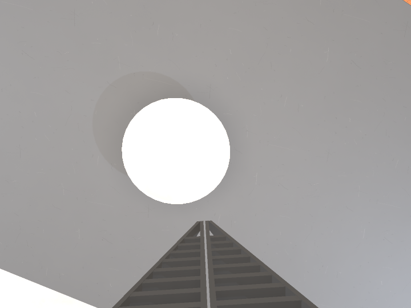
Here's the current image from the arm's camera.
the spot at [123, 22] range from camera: 10 inches
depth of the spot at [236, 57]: 10 inches
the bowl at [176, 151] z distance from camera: 11 inches
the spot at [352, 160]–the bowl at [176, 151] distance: 8 inches
